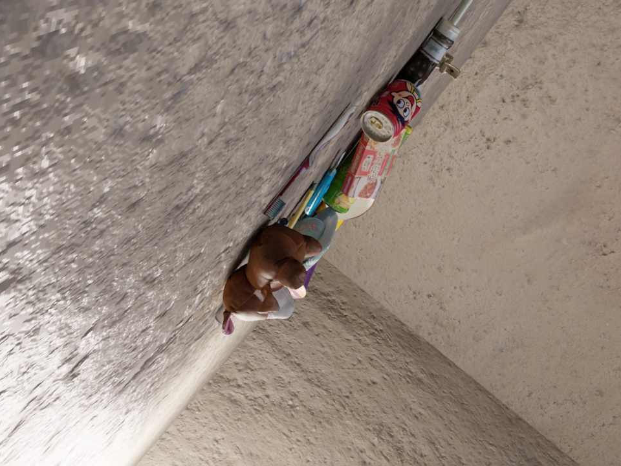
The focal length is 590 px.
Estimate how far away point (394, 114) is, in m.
0.913
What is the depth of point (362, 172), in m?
1.136
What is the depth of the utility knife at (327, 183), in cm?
110.3
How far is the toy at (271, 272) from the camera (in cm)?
91.4
